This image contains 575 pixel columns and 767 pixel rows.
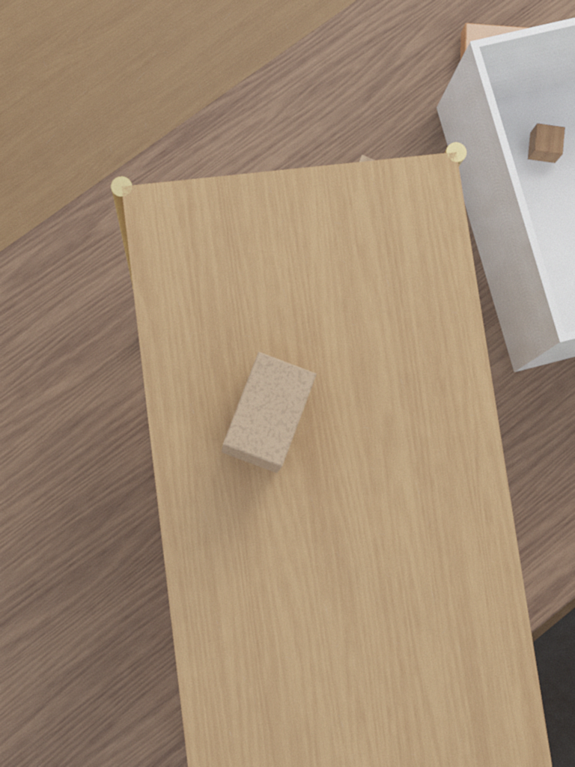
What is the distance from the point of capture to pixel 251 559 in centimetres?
80.6

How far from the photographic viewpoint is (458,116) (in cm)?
129.5

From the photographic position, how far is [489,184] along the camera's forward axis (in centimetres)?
125.1

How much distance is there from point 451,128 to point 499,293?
18.5 centimetres

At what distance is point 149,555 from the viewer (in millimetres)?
1270

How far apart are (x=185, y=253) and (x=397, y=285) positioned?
0.468 feet

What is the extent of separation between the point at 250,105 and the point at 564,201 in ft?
1.16

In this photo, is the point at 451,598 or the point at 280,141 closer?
the point at 451,598

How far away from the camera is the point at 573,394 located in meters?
1.33

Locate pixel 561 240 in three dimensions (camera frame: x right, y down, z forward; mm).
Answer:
(294, -154, 1350)

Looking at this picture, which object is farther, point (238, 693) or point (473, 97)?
point (473, 97)

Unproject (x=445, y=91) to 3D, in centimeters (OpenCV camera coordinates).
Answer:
(16.5, -30.6, 132.0)

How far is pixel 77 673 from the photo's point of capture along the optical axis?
1248 millimetres

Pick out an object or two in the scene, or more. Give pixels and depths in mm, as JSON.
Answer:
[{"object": "box", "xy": [268, 413], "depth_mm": 772}]

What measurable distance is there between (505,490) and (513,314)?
0.48 meters

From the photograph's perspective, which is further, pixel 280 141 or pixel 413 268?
pixel 280 141

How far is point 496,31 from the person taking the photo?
135.6 centimetres

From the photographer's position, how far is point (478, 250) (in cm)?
134.5
